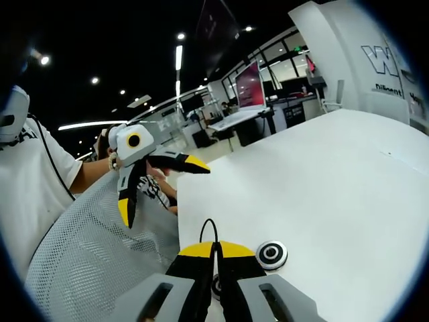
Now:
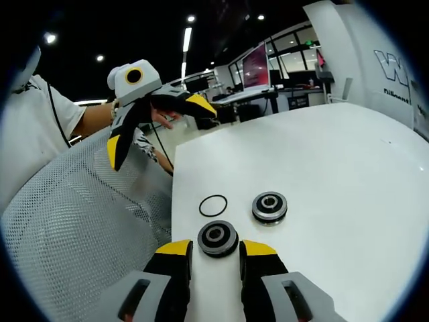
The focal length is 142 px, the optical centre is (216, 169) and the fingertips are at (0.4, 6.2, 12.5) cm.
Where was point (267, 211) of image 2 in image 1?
[269, 262]
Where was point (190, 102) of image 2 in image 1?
[187, 163]
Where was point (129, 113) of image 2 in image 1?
[131, 175]
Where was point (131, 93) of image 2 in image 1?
[132, 156]
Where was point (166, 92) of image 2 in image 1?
[163, 153]
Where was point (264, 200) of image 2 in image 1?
[266, 251]
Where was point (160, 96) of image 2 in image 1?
[157, 156]
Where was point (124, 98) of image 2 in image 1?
[126, 160]
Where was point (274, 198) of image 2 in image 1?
[275, 248]
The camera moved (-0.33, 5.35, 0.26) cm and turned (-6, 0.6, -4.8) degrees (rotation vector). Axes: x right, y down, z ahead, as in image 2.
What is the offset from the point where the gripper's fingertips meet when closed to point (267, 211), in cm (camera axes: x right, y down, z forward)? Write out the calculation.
In image 1: (269, 262)
Lens distortion: too large to triangulate
Estimated depth ≈ 14.7 cm
Right of the camera ≈ 5.6 cm
Down from the camera ≈ 4.7 cm
Offset = (right, down, depth) - fingertips = (5.6, 4.7, 14.7) - (0.4, 6.2, 12.5) = (5.2, -1.5, 2.2) cm
Would closing now pinch that exact spot? no
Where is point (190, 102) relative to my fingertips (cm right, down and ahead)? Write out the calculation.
In image 1: (187, 163)
Lens distortion: too large to triangulate
Estimated depth ≈ 16.5 cm
Right of the camera ≈ -3.4 cm
Down from the camera ≈ -8.5 cm
Offset = (right, down, depth) - fingertips = (-3.4, -8.5, 16.5) - (0.4, 6.2, 12.5) = (-3.8, -14.7, 4.0) cm
Would closing now pinch that exact spot? no
